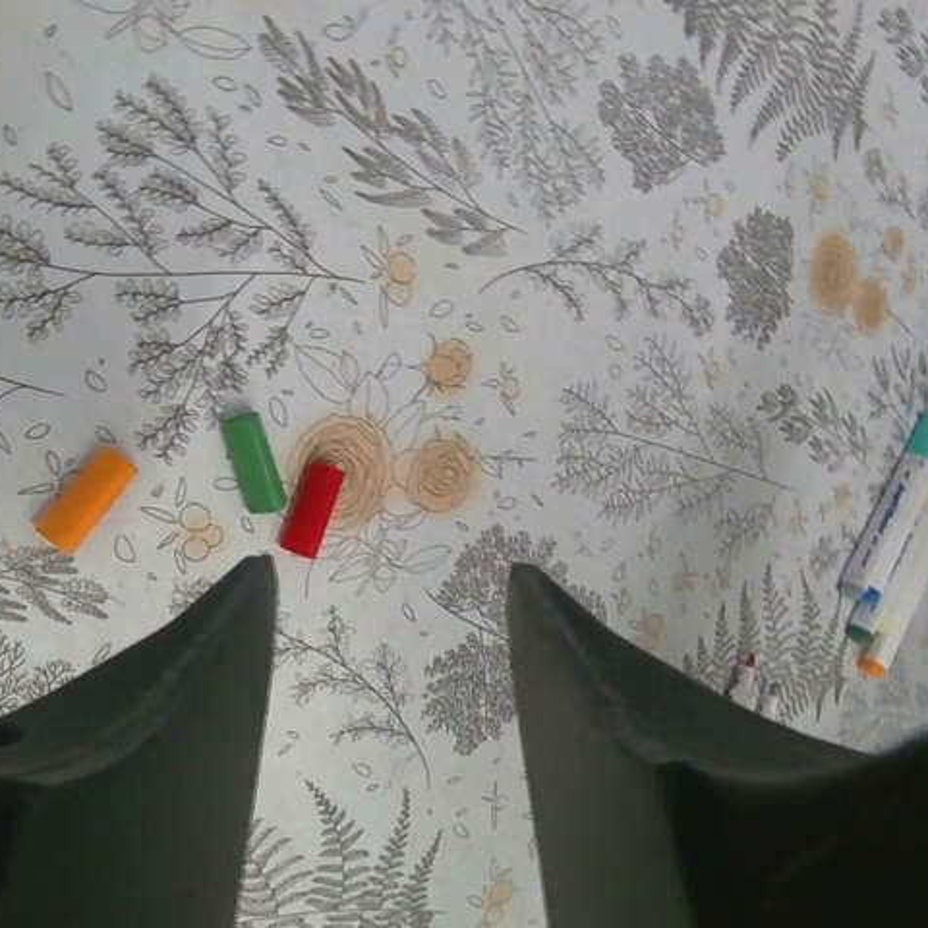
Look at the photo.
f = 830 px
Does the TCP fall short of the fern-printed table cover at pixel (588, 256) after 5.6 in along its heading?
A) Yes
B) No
A

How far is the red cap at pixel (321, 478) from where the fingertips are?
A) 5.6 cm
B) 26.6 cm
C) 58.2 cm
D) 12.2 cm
D

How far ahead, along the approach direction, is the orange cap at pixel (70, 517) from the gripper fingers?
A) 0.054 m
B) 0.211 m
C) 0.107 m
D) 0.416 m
A

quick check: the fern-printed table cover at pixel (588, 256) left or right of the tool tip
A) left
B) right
B

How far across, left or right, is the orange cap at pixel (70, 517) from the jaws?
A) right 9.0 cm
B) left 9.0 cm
B

